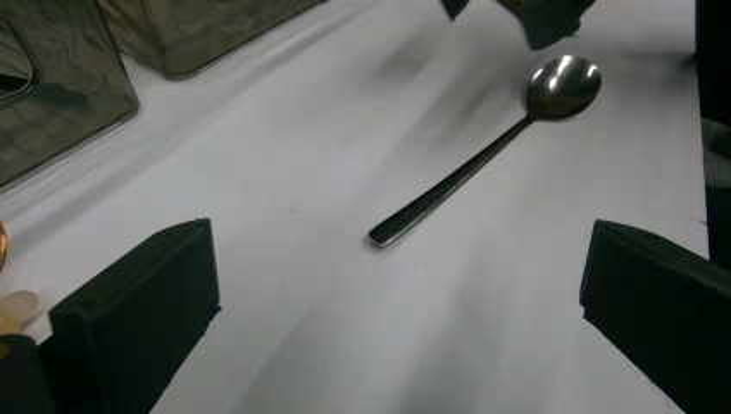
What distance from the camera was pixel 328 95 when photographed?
8.26 inches

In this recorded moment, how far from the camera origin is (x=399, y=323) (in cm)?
13.2

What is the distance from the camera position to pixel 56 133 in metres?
0.153

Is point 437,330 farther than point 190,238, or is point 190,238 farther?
point 437,330

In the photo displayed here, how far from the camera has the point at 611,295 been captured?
0.073 metres

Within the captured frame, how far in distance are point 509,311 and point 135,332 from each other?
0.122 meters

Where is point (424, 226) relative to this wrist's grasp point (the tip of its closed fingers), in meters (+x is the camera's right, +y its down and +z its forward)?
(0.016, 0.001, 0.046)

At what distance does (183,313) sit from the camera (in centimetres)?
7.3

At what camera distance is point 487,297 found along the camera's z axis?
14.2cm

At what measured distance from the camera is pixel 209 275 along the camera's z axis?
80 millimetres

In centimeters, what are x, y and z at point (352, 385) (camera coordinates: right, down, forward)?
(-0.4, 5.6, 11.7)

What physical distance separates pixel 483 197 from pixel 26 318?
176mm

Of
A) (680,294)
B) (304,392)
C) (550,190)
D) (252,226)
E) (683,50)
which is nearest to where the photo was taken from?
(680,294)

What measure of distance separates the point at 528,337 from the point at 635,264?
7.5 centimetres

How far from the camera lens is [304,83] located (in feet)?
0.702

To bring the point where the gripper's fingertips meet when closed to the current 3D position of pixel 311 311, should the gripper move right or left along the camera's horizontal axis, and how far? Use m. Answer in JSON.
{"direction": "left", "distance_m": 0.029}

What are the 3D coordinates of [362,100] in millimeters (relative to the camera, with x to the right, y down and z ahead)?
(-2, -60, 210)

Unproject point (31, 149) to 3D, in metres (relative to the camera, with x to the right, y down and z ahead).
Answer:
(-0.133, -0.023, 0.148)

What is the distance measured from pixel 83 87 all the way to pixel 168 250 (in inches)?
5.18

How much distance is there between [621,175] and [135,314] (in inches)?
8.63

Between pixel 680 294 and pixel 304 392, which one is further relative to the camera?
pixel 304 392

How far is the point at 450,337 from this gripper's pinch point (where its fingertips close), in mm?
46

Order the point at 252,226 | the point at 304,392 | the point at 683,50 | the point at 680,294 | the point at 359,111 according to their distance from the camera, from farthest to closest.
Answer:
the point at 683,50 → the point at 359,111 → the point at 252,226 → the point at 304,392 → the point at 680,294

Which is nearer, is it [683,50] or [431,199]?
[431,199]

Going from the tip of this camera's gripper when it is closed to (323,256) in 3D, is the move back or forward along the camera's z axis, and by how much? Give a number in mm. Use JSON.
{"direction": "forward", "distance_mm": 32}

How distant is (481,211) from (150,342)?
139 millimetres

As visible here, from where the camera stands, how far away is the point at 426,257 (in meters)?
0.150
